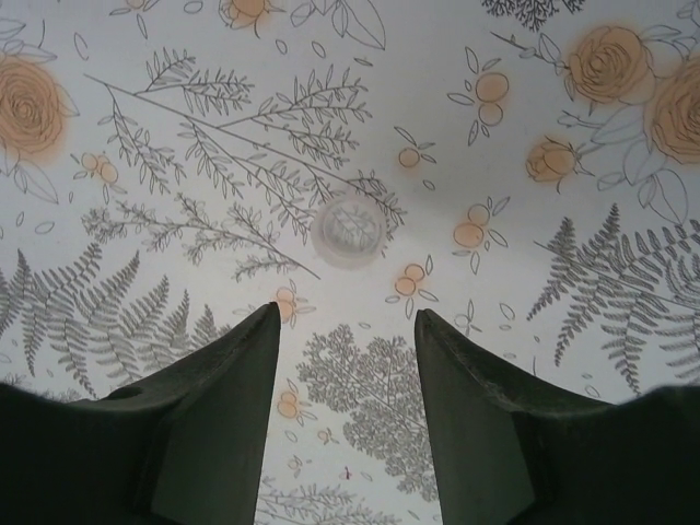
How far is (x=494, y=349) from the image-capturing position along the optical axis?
0.21 meters

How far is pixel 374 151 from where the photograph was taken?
18.4 centimetres

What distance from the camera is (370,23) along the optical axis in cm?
16.9

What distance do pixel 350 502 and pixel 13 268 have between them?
227mm

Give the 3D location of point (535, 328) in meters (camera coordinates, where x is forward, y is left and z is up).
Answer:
(0.200, -0.085, -0.032)

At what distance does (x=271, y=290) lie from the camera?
0.21 m

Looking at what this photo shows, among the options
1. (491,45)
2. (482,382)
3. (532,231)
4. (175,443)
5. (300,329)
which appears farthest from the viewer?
(300,329)

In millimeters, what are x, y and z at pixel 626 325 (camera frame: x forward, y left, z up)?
(194, -124, -29)

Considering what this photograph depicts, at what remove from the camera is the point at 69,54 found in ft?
0.62

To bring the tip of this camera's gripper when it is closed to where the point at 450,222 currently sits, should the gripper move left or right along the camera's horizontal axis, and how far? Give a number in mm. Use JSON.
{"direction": "right", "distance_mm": 45}

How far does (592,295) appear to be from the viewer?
0.19 m

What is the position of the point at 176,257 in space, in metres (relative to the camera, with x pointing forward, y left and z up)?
(0.213, 0.087, 0.002)

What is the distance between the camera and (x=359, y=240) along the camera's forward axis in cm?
19.8

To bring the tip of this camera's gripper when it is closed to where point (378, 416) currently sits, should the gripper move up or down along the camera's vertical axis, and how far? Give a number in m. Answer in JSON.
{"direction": "down", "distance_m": 0.063}

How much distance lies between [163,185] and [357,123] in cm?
9.6

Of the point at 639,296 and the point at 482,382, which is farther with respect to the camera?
the point at 639,296

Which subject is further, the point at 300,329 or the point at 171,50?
the point at 300,329

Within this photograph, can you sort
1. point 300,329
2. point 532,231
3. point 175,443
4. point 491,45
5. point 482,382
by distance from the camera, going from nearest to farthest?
point 175,443, point 482,382, point 491,45, point 532,231, point 300,329

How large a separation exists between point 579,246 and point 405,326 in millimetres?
85

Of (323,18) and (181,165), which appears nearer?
(323,18)

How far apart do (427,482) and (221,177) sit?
0.19m

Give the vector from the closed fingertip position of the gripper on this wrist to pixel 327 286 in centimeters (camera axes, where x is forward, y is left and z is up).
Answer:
(5.8, 1.0, 0.7)

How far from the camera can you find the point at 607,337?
0.20 metres

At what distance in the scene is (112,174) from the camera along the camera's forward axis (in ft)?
0.67

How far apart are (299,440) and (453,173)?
0.541ft

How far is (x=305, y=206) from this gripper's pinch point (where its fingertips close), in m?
0.07

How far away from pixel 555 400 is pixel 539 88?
0.14 meters
